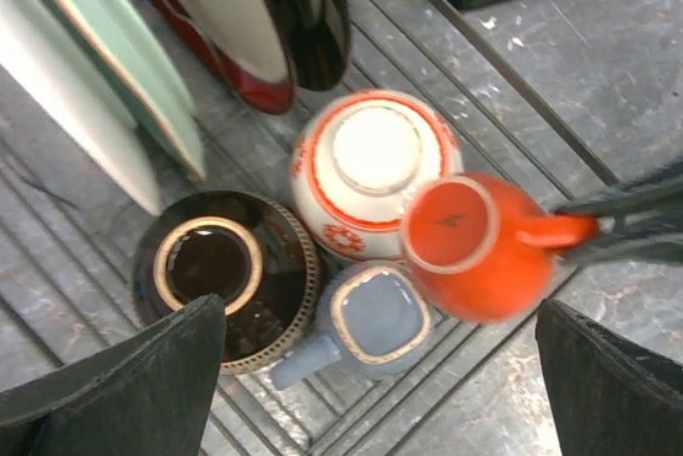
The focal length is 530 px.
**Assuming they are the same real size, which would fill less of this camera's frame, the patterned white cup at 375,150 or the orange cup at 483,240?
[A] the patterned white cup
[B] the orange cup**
A

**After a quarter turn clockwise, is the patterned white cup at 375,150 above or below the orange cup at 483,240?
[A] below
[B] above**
B

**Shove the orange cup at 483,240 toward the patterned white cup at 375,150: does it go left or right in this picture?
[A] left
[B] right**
A

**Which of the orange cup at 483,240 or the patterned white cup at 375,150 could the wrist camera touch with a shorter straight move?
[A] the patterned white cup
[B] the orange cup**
B

